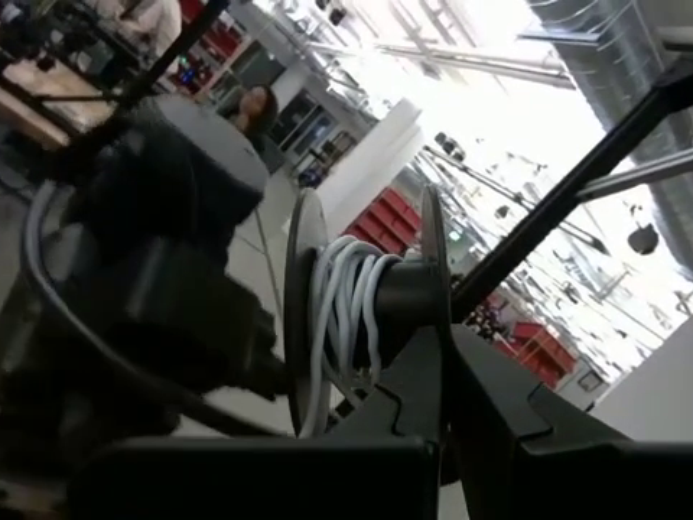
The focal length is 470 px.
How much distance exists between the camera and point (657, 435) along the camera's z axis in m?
2.83

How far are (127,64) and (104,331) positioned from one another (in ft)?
11.01

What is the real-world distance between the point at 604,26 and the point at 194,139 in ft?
9.52

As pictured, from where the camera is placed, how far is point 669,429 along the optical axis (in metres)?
2.79

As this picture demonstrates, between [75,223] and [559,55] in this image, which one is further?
[559,55]

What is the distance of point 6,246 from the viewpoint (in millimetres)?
2428

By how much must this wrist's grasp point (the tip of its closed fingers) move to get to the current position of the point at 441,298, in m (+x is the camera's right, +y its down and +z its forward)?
(0.001, -0.011, 0.001)

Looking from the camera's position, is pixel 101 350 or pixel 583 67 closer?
pixel 101 350

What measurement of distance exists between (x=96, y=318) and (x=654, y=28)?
10.617 ft

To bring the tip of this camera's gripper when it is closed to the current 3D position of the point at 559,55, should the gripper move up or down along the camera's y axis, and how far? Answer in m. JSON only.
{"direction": "up", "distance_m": 1.265}

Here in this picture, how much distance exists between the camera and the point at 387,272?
120mm

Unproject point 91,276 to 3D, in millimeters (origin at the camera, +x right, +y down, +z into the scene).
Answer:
(-101, 7, 196)

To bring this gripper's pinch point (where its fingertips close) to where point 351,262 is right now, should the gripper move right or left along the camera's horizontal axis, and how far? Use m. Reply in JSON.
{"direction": "left", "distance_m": 0.020}

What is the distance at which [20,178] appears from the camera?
2.83 meters

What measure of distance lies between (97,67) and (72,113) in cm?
113.2

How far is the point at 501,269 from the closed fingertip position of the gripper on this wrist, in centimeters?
55.3

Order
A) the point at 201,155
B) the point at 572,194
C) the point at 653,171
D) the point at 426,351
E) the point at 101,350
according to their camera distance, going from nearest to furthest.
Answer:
the point at 426,351
the point at 101,350
the point at 201,155
the point at 653,171
the point at 572,194

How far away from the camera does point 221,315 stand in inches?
7.17

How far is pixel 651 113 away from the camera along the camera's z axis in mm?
596

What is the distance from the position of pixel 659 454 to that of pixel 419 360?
51 mm

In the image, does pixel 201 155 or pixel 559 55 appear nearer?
pixel 201 155

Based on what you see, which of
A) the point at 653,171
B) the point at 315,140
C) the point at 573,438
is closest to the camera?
the point at 573,438

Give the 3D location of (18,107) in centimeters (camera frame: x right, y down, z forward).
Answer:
(-114.6, -53.4, 175.7)

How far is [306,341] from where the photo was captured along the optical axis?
0.12 meters

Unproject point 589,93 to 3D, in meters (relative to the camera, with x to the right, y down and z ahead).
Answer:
(1.537, -1.056, 2.811)

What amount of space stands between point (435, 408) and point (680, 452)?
0.119ft

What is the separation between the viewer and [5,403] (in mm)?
168
